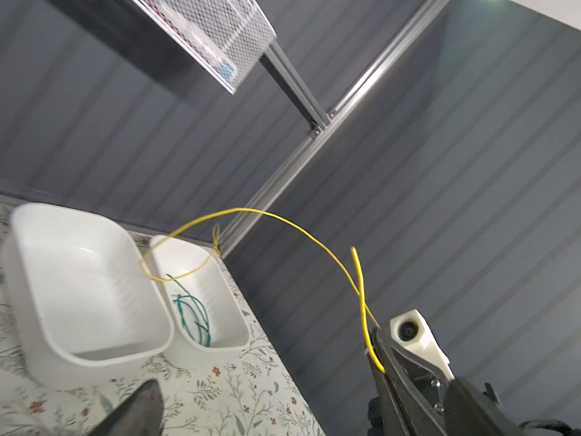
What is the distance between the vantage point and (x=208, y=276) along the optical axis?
675 mm

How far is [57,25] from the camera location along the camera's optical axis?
16.52 inches

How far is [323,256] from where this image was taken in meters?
0.79

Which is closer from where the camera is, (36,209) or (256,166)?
(36,209)

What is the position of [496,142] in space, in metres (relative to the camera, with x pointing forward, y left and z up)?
(0.648, -0.446, 0.152)

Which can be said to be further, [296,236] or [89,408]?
[296,236]

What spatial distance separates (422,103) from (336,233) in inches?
14.43

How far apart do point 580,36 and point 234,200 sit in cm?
84.7

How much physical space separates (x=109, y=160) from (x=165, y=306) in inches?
11.29

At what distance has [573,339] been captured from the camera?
0.53 metres

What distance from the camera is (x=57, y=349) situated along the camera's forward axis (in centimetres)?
32.1

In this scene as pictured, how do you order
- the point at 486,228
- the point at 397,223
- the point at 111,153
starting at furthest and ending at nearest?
the point at 397,223 → the point at 486,228 → the point at 111,153

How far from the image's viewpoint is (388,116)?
30.78 inches

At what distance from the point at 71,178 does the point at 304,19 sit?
0.52 metres

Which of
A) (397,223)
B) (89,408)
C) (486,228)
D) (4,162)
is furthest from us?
(397,223)

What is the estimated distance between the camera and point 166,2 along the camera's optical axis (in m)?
0.36

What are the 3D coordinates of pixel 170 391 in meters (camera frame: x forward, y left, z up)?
(0.455, 0.173, -0.235)

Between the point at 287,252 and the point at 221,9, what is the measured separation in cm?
56.6

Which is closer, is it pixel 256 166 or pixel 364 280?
pixel 364 280

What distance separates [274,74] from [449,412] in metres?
0.67

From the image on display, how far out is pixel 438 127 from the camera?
715mm

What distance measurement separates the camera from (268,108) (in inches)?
28.08

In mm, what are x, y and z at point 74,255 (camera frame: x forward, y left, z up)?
(498, 337, -55)
